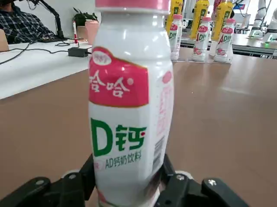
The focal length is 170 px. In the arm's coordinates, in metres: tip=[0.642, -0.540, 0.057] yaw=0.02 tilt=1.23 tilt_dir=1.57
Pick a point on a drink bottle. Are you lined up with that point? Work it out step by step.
Drink bottle: pixel (130, 99)
Going straight down, the gripper lands at: (129, 199)
Error right in the image ≈ 0.000 m
Error up in the image ≈ -0.044 m, after correcting for the viewing angle (in raw pixels, the point is above the landing spot)
Image right, in the arm's axes = (cos(yaw), sin(yaw)) = (cos(0.02), sin(0.02)) = (1.000, 0.020)
Image up, in the arm's axes = (-sin(yaw), cos(yaw)) = (-0.020, 1.000)
Move = error right · image right + error up · image up = 0.000 · (1.000, 0.020) + (-0.044) · (-0.020, 1.000) = (0.001, -0.044) m
New position = tip + move = (0.642, -0.540) + (0.001, -0.044) = (0.643, -0.584) m
Distance to move = √(0.001² + (-0.044)²) = 0.044 m
Lined up (within 0.02 m)? 0.044 ≥ 0.02, so no
